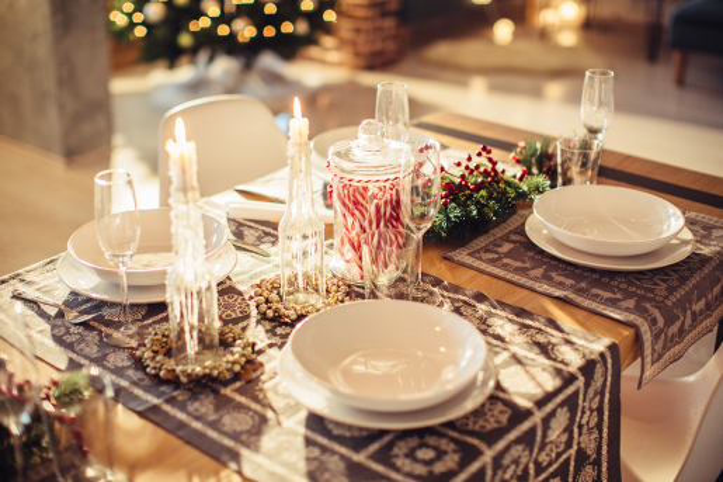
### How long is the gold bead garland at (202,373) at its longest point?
Physically, the gold bead garland at (202,373) is about 0.5 ft in length.

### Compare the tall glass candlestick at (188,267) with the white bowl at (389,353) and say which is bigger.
Between the white bowl at (389,353) and the tall glass candlestick at (188,267), the bigger item is the tall glass candlestick.

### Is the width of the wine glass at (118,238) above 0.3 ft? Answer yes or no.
no

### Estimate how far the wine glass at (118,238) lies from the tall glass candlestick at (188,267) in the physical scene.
Between the tall glass candlestick at (188,267) and the wine glass at (118,238), the distance is 0.4 ft.

